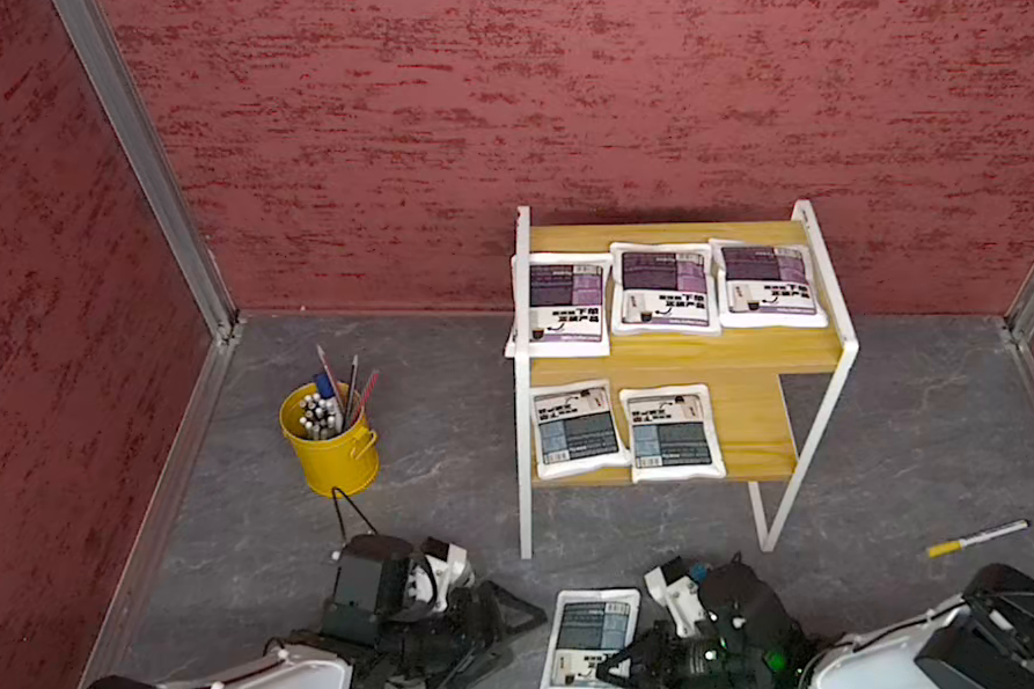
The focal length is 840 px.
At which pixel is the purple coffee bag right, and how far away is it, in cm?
(569, 291), 77.0 cm
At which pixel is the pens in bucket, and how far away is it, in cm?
(332, 407), 100.0 cm
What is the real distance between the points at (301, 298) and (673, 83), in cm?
63.5
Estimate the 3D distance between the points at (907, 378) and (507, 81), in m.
0.67
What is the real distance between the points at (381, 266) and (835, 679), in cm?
84.3
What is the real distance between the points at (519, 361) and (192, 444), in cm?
63.1
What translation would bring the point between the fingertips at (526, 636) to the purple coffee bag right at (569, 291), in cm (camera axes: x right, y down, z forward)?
4.7, -34.7, -10.7
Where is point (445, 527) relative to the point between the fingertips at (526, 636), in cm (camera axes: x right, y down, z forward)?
-10.8, -9.2, 13.9
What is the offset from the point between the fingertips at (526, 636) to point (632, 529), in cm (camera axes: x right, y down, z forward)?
11.9, -8.9, 13.7
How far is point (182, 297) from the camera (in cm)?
118.5
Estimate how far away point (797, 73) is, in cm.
97.0
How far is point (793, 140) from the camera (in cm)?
104.1
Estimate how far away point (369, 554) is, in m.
0.73
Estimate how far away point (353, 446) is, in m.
0.98
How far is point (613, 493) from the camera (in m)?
1.04
